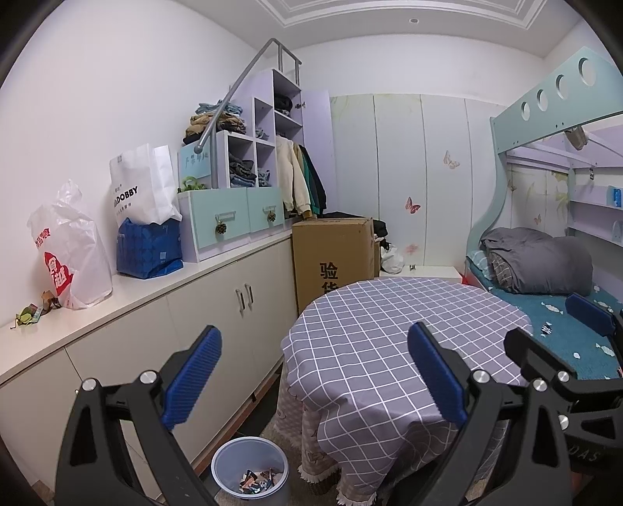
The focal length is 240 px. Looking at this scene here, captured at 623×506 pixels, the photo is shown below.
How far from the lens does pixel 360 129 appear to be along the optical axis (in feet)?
5.698

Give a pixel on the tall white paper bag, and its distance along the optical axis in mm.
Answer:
(142,187), 676 mm

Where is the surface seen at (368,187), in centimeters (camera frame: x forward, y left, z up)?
(185.2, -44.7, 59.5)

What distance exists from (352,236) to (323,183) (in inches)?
31.14

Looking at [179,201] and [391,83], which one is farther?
[391,83]

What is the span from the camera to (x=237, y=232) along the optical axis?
3.692ft

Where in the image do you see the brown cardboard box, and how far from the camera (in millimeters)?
[333, 257], 1363 millimeters

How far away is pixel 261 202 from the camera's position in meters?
1.288

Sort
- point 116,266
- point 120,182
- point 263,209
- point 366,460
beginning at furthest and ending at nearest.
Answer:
point 263,209 → point 116,266 → point 120,182 → point 366,460

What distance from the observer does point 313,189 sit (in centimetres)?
160.4

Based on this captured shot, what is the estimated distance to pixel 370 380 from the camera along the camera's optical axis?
337 mm

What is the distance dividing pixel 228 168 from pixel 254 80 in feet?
2.928

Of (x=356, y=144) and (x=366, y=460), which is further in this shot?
(x=356, y=144)

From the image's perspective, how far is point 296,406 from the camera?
1.753 ft

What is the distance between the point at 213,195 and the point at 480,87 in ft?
7.353

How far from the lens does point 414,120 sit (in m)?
1.568

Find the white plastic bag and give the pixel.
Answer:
(66, 249)

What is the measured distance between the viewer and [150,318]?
1.900ft

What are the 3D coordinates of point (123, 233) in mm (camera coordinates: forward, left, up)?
(698, 729, 103)

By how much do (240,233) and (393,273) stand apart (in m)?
1.146
